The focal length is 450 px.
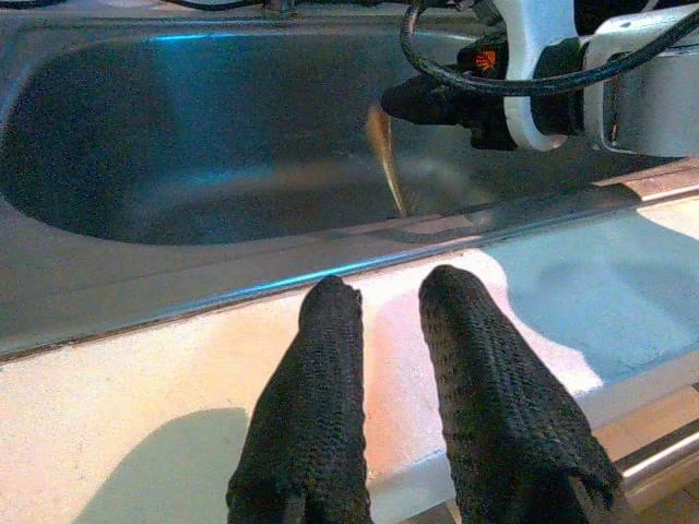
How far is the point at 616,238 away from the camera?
0.186 metres

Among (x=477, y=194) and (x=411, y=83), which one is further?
(x=477, y=194)

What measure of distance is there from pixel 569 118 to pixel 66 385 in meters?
0.231

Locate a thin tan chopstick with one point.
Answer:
(387, 152)

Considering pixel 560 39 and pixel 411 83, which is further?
pixel 411 83

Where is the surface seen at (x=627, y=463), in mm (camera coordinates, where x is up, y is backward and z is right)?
(-92, -200, 126)

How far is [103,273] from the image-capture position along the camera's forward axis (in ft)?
0.479

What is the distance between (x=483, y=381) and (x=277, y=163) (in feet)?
1.581

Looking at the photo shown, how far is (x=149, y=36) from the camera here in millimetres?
397

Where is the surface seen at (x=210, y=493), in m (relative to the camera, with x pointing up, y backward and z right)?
(-0.052, -0.099, -0.032)

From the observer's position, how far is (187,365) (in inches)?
4.81

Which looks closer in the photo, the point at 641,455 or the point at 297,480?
the point at 297,480

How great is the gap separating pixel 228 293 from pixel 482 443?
0.101 meters

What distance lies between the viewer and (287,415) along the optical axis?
6.2 centimetres

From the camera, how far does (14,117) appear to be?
25.4 cm

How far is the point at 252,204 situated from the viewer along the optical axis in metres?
0.479

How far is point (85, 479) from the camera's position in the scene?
0.099 metres

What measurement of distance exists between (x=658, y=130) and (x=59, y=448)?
239 mm
